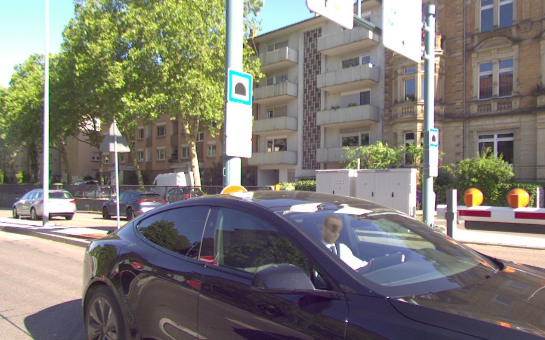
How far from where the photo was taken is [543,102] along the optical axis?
74.1 ft

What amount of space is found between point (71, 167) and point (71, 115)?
3460 cm

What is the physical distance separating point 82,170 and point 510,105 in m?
62.9

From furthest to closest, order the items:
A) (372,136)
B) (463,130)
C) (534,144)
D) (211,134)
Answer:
(211,134) → (372,136) → (463,130) → (534,144)

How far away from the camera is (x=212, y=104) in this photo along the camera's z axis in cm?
3100

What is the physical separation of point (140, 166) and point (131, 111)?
25.9 metres

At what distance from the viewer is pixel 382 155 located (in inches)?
1008

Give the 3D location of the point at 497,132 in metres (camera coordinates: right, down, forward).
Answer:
(13.38, -2.16, 24.85)

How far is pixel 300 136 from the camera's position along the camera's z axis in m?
35.2

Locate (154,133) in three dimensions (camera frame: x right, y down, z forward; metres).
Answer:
(-13.97, -4.21, 52.31)

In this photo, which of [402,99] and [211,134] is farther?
[211,134]

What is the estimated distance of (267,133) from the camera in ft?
126

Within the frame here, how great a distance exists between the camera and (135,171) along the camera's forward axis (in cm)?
5277

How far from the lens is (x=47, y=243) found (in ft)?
36.4

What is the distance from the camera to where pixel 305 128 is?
1387 inches

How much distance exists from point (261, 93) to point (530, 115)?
68.2 feet

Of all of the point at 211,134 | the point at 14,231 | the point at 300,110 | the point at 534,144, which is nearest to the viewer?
the point at 14,231

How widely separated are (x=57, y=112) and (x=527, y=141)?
123 feet

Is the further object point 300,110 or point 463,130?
point 300,110

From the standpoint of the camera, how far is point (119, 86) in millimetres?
29125

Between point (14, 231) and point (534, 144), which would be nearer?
point (14, 231)

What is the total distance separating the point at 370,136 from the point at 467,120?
6942 mm

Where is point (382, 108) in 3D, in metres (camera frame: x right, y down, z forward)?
(7.83, -4.19, 30.04)
